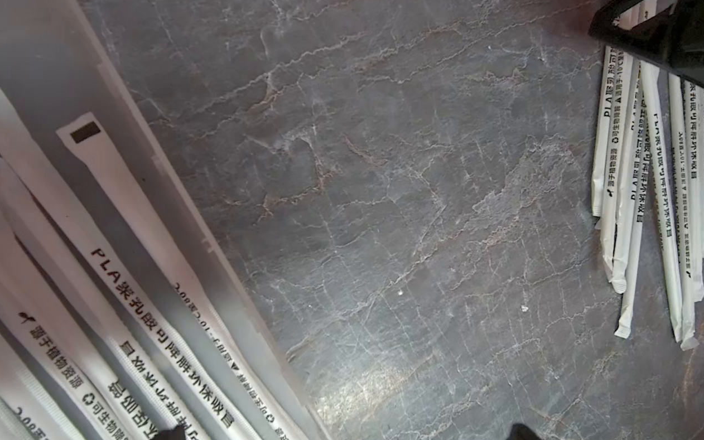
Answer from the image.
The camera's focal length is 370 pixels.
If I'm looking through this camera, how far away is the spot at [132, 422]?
The distance from the camera to the spot at [132, 422] comes out to 14.9 centimeters.
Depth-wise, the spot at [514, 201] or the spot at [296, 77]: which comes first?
Weighing the spot at [514, 201] against the spot at [296, 77] for camera distance, the nearer is the spot at [296, 77].
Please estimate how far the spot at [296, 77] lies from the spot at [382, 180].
In the real scene, the spot at [296, 77] and the spot at [382, 180] are separated by 6.9 centimeters, point to point.
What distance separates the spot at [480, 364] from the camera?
The estimated depth of the spot at [480, 364] from the camera is 23.5 centimeters.
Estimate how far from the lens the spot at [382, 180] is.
By my estimate, the spot at [382, 180] is 21.4 centimeters from the camera.
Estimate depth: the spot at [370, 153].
The spot at [370, 153] sits 21.2 centimeters from the camera.
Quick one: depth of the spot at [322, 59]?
In this image, the depth of the spot at [322, 59] is roughly 20.3 centimeters.
